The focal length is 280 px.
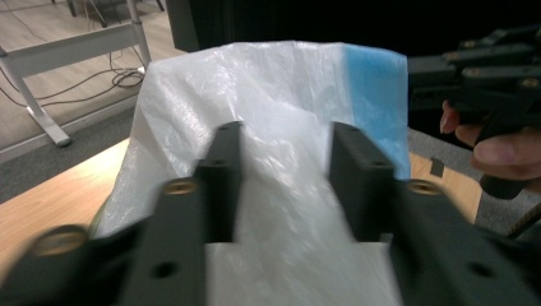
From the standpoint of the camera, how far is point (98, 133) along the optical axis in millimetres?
1571

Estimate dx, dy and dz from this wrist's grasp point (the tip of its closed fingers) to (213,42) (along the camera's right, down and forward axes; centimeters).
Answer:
(-37.1, -70.9, 168.1)

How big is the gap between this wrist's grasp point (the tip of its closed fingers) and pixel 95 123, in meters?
1.864

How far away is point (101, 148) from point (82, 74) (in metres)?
0.970

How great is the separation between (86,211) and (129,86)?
1.786 metres

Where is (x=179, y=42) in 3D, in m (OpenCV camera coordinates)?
(-0.694, -0.841, 2.102)

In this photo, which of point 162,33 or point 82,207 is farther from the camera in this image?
point 162,33

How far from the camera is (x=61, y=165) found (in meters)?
1.373

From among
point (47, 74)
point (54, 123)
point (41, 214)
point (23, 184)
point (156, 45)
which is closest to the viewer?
point (41, 214)

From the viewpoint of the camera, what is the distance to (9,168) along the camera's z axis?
1.346 metres

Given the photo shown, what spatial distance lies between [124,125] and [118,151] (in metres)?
1.255

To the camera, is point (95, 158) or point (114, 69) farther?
point (114, 69)

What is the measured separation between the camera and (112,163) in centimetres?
50.5

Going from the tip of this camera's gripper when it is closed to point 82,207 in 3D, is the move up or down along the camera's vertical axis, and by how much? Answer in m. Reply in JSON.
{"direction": "down", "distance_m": 0.090}

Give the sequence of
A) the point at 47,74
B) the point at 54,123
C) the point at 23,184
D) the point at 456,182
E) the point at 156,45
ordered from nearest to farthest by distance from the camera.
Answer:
the point at 456,182
the point at 23,184
the point at 54,123
the point at 47,74
the point at 156,45

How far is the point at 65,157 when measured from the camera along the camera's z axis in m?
1.414

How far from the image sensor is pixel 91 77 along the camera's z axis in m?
2.044

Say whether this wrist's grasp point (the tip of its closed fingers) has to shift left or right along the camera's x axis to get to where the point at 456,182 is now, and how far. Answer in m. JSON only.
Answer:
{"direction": "right", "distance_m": 0.324}

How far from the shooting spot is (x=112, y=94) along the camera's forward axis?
6.150ft

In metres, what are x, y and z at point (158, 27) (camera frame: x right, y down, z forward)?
(-1.167, -1.315, 2.881)

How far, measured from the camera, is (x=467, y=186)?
18.91 inches

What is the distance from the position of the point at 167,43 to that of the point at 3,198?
1810mm

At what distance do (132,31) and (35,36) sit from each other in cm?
152.6

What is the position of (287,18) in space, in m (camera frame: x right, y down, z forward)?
(0.093, -0.717, 1.470)

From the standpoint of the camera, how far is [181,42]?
206.1 cm

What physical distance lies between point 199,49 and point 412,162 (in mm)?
1668

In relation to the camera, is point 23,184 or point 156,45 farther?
point 156,45
